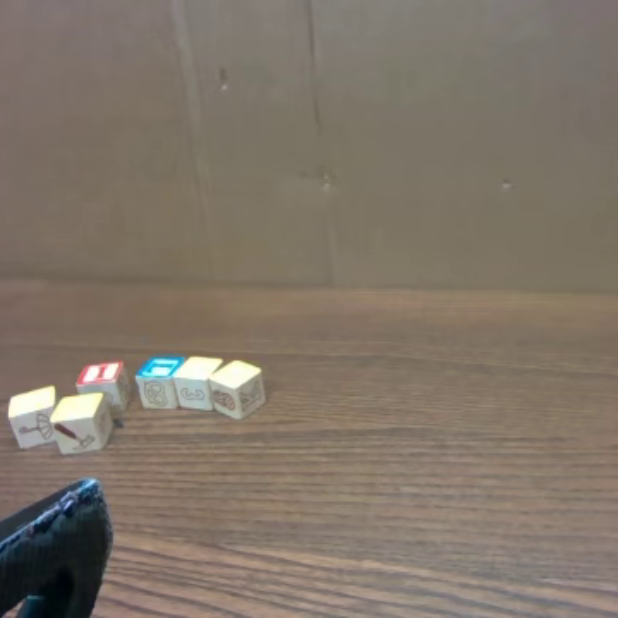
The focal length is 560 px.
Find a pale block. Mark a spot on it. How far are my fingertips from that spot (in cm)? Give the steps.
Where the fingertips would meet: at (373, 511), depth ≈ 9.5 cm
Pale block: at (30, 404), depth ≈ 40.6 cm
Ahead = object depth - fingertip depth = 40.6 - 9.5 = 31.1 cm
Right of the fingertips ≈ -25.3 cm
Down from the fingertips ≈ 3.7 cm
Total distance = sqrt(ahead^2 + right^2 + down^2) = sqrt(31.1^2 + (-25.3)^2 + 3.7^2) = 40.3 cm
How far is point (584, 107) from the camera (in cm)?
52.8
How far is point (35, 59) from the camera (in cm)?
61.0
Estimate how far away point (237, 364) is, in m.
0.442
